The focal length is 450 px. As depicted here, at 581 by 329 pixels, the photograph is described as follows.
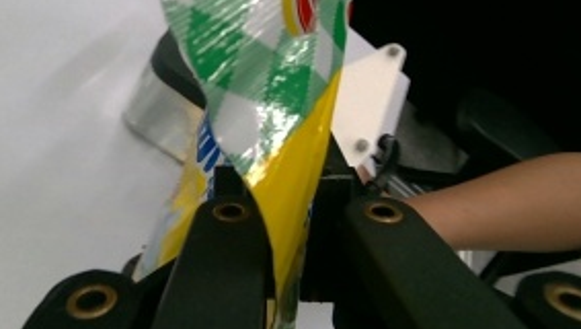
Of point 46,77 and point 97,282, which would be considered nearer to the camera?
point 97,282

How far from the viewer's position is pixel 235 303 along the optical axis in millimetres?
58

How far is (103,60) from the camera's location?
1.097ft

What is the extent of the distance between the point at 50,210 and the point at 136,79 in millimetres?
130

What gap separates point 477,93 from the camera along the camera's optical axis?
20.28 inches

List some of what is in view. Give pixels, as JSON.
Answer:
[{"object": "pouch", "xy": [272, 44]}]

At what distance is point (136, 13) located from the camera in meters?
0.376

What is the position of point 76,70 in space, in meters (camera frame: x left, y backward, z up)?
(0.161, -0.316, 0.070)

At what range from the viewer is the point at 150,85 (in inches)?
11.50

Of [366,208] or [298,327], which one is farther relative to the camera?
[298,327]

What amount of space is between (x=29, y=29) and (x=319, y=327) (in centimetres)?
31.1

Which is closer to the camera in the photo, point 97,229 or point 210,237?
point 210,237

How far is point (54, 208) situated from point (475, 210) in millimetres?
309

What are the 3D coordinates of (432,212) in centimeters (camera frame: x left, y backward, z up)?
(-10.9, -36.8, -3.7)

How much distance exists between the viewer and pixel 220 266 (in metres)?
0.064

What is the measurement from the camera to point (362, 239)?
0.234 feet

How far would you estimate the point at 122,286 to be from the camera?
6.0 cm

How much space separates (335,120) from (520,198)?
9.18 inches
